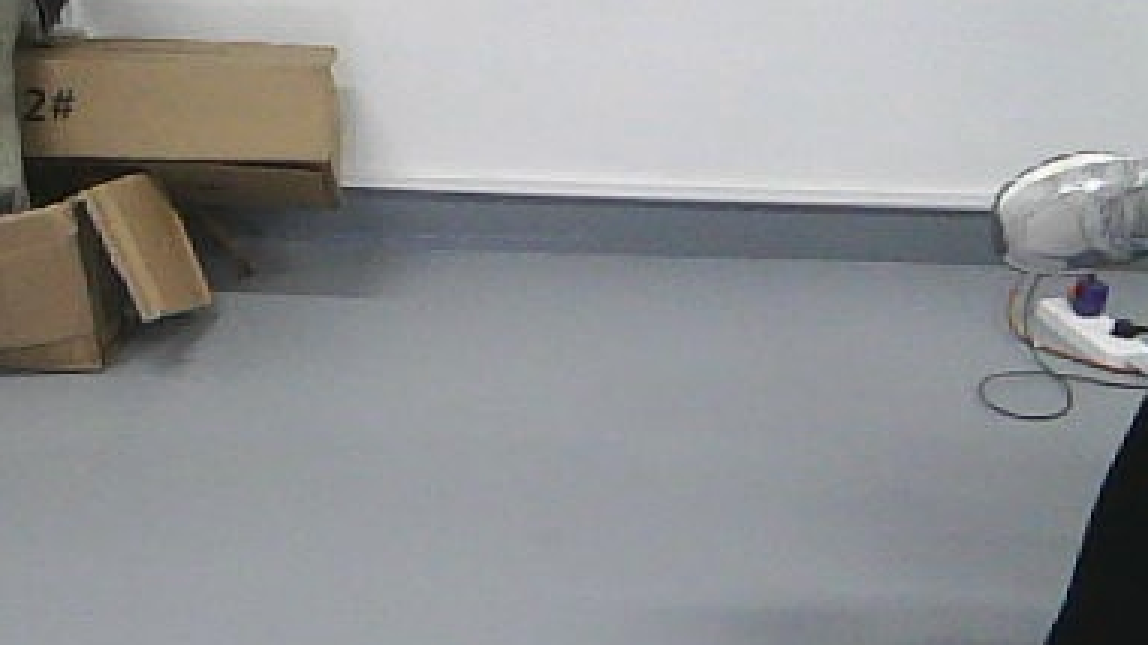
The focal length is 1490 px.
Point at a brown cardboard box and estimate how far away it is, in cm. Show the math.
Position in the image: (233, 122)
Endpoints: (177, 200), (181, 43)
Span in the image = sqrt((181 - 177)^2 + (200 - 43)^2) = 157 px
Real span ≈ 24.1 cm
Distance = focal length * real span / span in the image = 1490 * 24.1 / 157 = 228.7 cm
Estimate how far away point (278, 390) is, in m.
2.224
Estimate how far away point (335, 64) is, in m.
2.556
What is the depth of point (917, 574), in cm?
182.4
